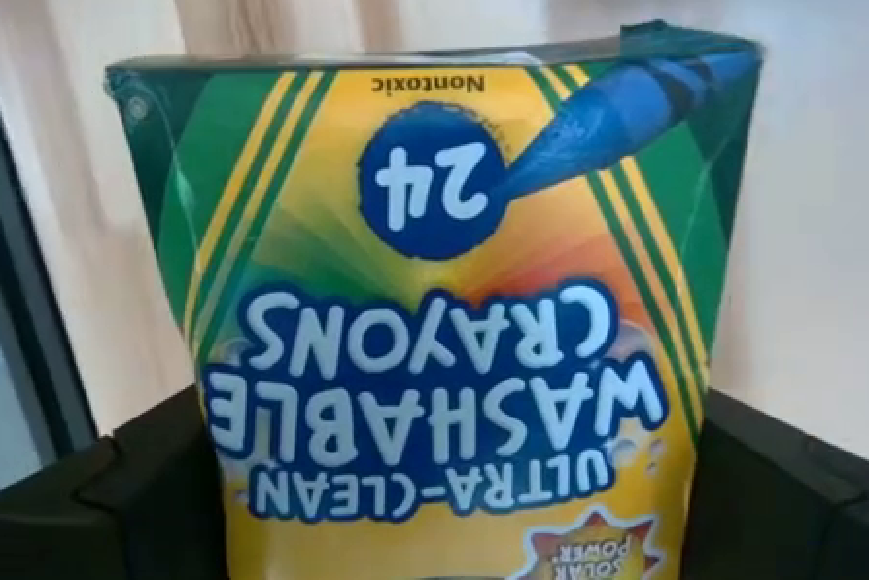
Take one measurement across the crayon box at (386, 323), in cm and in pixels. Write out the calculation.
Actual span ≈ 6.0 cm
Edges: (179, 323), (714, 323)
Span in pixels = 714 − 179 = 535 px
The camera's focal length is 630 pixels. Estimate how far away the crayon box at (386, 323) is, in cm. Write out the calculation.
Depth = focal length × actual span / span in pixels = 630 × 6.0 / 535 = 7.1 cm
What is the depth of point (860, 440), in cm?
16.0
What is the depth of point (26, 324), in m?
0.17
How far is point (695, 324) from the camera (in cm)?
7.0
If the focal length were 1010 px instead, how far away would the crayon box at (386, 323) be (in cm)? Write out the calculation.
Depth = focal length × actual span / span in pixels = 1010 × 6.0 / 535 = 11.3 cm
